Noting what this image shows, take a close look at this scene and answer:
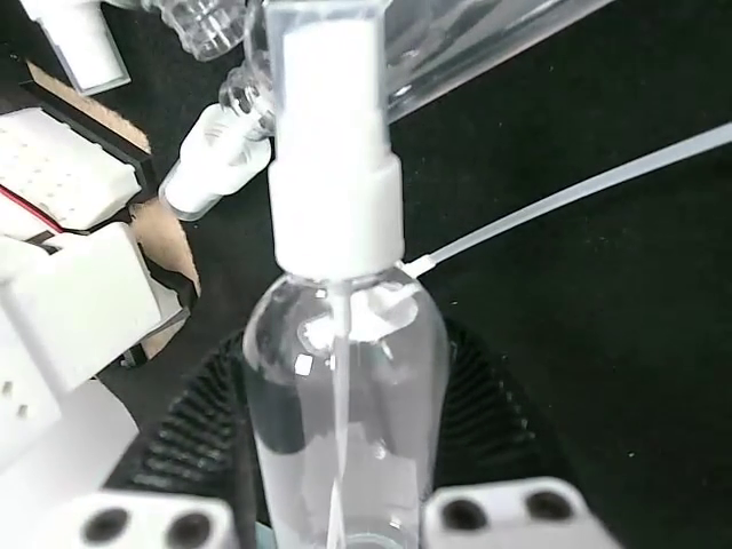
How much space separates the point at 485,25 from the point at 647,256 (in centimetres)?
7.2

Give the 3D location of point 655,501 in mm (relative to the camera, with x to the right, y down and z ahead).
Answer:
(97, 76, 170)

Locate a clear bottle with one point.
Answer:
(342, 376)

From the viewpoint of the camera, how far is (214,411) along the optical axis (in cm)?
9.9

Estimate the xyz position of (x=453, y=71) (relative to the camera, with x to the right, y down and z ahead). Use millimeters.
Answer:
(23, -48, 126)

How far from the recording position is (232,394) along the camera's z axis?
0.10 m

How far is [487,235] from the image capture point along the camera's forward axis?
14.8cm

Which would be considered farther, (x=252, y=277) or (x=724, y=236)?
(x=252, y=277)

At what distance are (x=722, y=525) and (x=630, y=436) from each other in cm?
4.4

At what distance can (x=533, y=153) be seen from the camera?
5.24 inches

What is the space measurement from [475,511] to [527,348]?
9.3 centimetres

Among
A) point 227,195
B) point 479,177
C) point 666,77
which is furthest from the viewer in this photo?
point 227,195

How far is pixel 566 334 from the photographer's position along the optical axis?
0.15 metres

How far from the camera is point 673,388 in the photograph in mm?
150

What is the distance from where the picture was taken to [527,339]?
6.30 inches

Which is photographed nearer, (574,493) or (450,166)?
(574,493)

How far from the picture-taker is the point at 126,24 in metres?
0.16

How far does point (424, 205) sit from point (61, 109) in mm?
137
